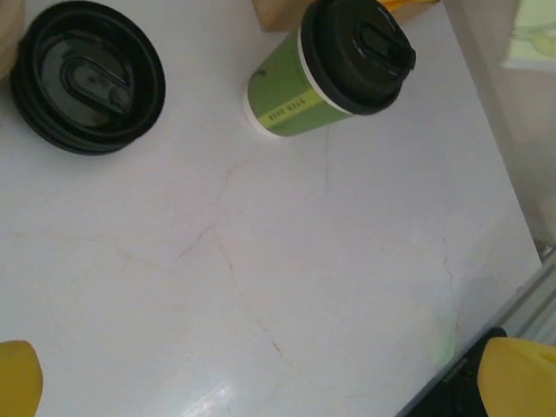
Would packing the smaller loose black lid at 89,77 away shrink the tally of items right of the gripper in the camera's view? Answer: no
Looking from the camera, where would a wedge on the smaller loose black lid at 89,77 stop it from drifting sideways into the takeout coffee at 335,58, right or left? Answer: right
